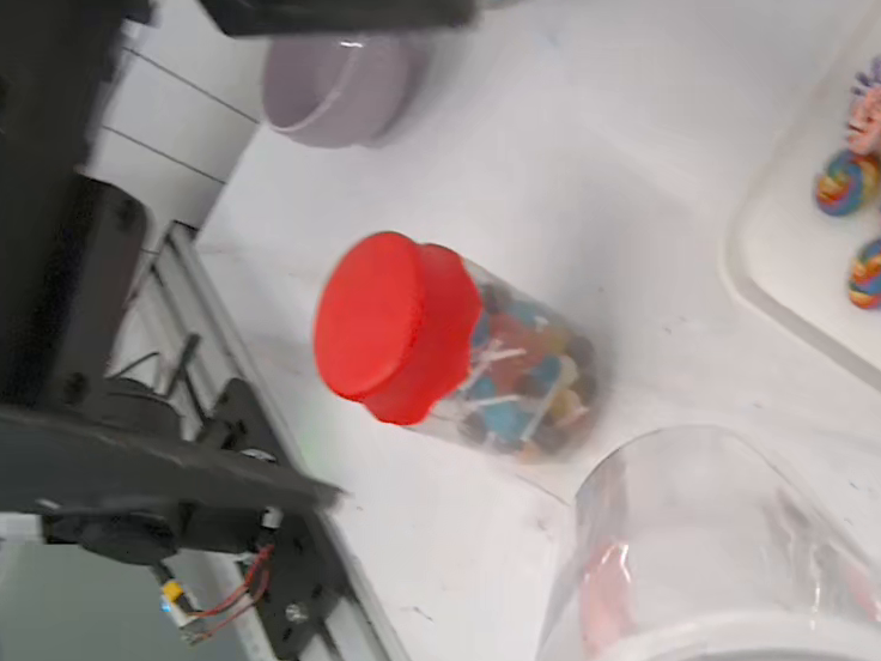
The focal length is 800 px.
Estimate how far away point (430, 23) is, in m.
0.17
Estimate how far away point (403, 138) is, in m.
0.54
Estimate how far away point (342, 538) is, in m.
0.49
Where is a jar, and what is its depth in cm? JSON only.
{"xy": [435, 343], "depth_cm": 30.6}
